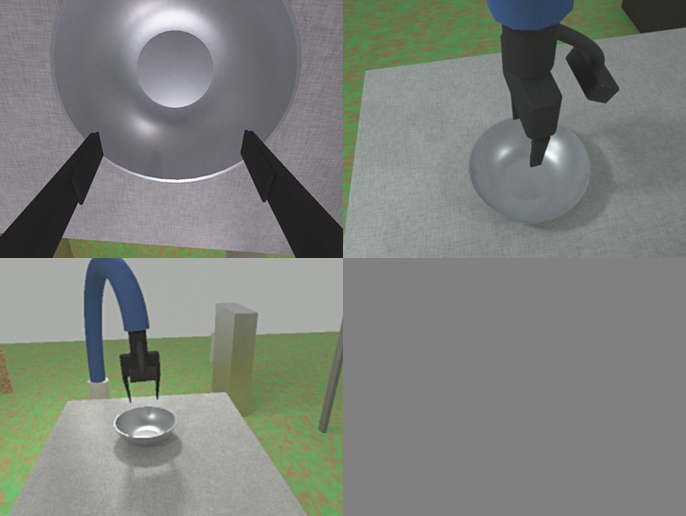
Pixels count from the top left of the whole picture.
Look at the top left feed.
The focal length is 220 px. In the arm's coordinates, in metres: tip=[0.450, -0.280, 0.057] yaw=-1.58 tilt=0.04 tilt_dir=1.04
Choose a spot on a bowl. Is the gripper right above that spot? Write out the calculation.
Bowl: at (175, 79)
Where the gripper would land: (175, 77)
Error right in the image ≈ -0.001 m
Error up in the image ≈ -0.002 m
Image right, in the arm's axes = (cos(yaw), sin(yaw)) = (cos(-1.58), sin(-1.58)) = (-0.009, -1.000)
Image up, in the arm's axes = (-sin(yaw), cos(yaw)) = (1.000, -0.009)
Move = error right * image right + error up * image up = -0.001 * (-0.009, -1.000) + (-0.002) * (1.000, -0.009) = (-0.002, 0.001) m
Goal = tip + move = (0.450, -0.280) + (-0.002, 0.001) = (0.448, -0.279) m
Distance to move = sqrt((-0.002)^2 + 0.001^2) = 0.002 m
Lined up (within 0.02 m)? 0.002 < 0.02, so yes
